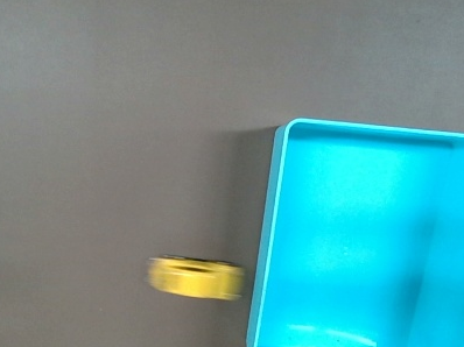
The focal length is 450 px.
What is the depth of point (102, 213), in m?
0.581
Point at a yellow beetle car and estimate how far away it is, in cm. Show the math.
Location: (194, 277)
Edges: (148, 272), (242, 283)
Span in pixels = √((242 − 148)² + (283 − 272)²) = 95 px
Real span ≈ 12.5 cm
Distance = focal length × real span ÷ span in pixels = 450 × 12.5 ÷ 95 = 59.2 cm
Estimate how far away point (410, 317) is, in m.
0.606
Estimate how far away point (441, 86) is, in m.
0.533
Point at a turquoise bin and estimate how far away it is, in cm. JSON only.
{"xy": [384, 216], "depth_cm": 57.3}
